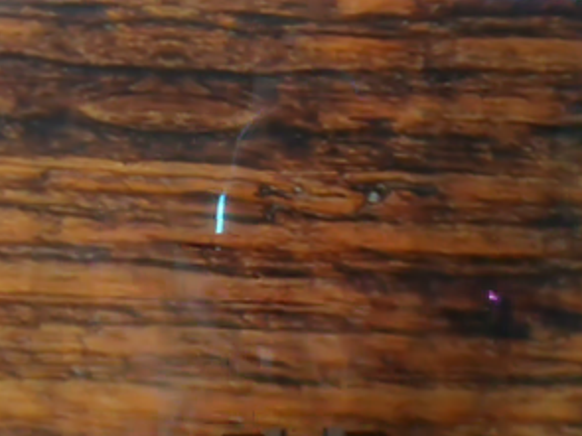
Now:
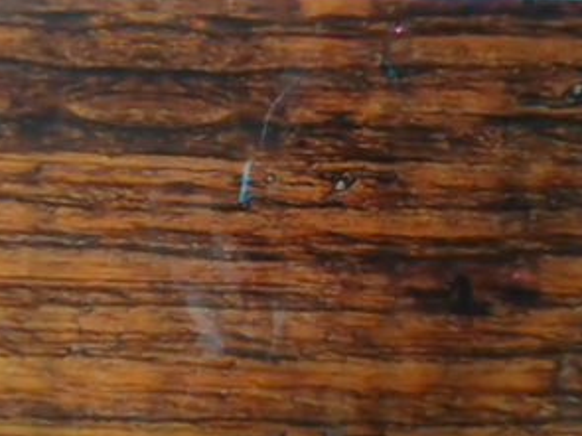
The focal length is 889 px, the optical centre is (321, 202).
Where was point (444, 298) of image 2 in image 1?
[482, 320]
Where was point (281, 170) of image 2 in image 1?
[310, 180]
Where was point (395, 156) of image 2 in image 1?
[434, 167]
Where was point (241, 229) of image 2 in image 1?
[265, 244]
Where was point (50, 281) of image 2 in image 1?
[53, 297]
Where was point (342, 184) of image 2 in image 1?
[375, 196]
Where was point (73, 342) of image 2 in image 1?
[77, 364]
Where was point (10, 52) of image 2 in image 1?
[18, 47]
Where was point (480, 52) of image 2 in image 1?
[529, 56]
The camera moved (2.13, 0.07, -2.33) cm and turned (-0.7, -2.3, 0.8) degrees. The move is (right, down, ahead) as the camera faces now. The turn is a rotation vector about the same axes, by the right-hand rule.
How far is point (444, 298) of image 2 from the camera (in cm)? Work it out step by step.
In image 1: (482, 320)
Lens distortion: small
Corrected for the turn = (482, 320) rotated by (0.7, 2.3, -0.8) degrees = (520, 307)
Shift in x = 520 - 444 = 76 px
Pixels from centre = 520 - 321 = 199 px
Depth = (focal length × move right - pixels from centre × move ahead) / shift = (889 × 2.13 - 199 × (-2.33)) / 76 = (1893.57 - (-463.67)) / 76 = 2357.24 / 76 = 31.0 cm
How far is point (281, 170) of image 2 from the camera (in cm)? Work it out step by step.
In image 1: (310, 180)
Lens distortion: small
Corrected for the turn = (310, 180) rotated by (0.7, 2.3, -0.8) degrees = (345, 169)
Shift in x = 345 - 281 = 64 px
Pixels from centre = 345 - 321 = 24 px
Depth = (focal length × move right - pixels from centre × move ahead) / shift = (889 × 2.13 - 24 × (-2.33)) / 64 = (1893.57 - (-55.92)) / 64 = 1949.49 / 64 = 30.5 cm
